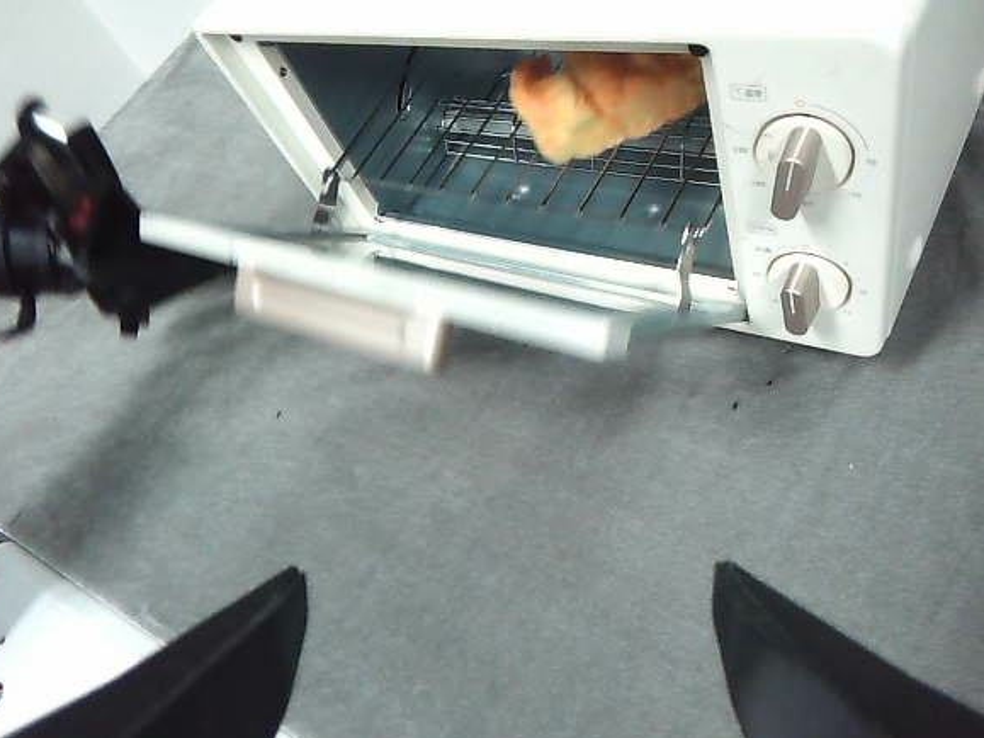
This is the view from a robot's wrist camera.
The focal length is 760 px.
Sideways distance, fingertips to the golden-orange bread at pixel (605, 101), in cm? No need to be exact.

Right by 4cm

Along the approach vector, what's the offset from the TCP to the oven at pixel (525, 271), in cm? No need to be exact.

37cm

tcp to the golden-orange bread at pixel (605, 101) along the approach axis, how far
(Unit: cm) No need to be exact.

28cm

Determine if the oven at pixel (525, 271) is positioned left of the end effector.

No

